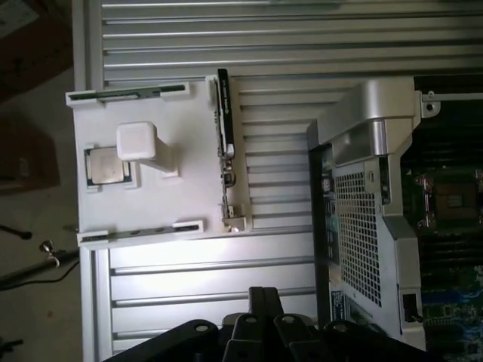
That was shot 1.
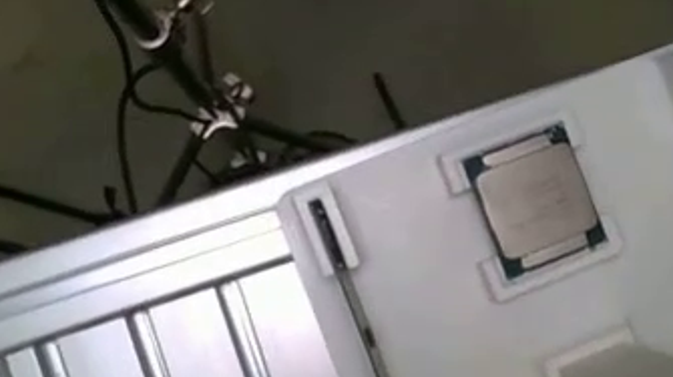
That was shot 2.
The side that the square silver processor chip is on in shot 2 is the right.
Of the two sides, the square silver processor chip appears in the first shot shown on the left.
